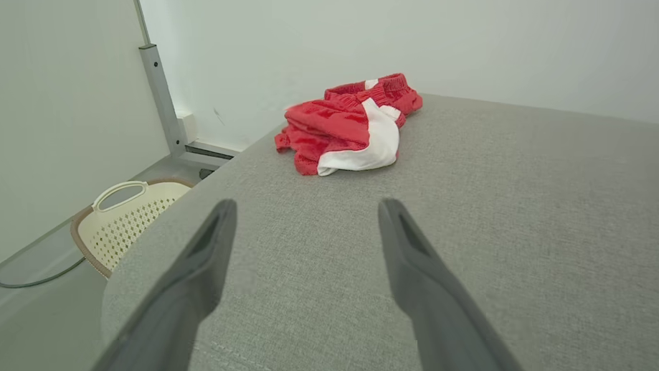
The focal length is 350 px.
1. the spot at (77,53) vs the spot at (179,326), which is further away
spot at (77,53)
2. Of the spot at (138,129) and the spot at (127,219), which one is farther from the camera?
spot at (138,129)
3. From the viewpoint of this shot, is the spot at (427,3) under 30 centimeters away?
no
